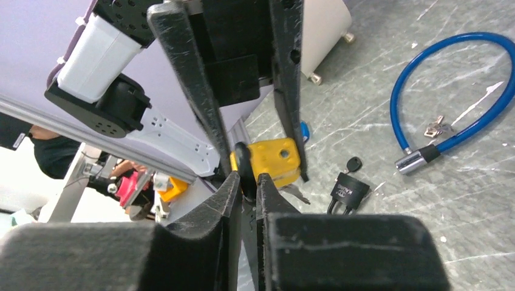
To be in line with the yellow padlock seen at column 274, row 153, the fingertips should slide 1.4 centimeters right.
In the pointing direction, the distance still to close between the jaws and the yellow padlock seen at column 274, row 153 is 2.8 centimeters.
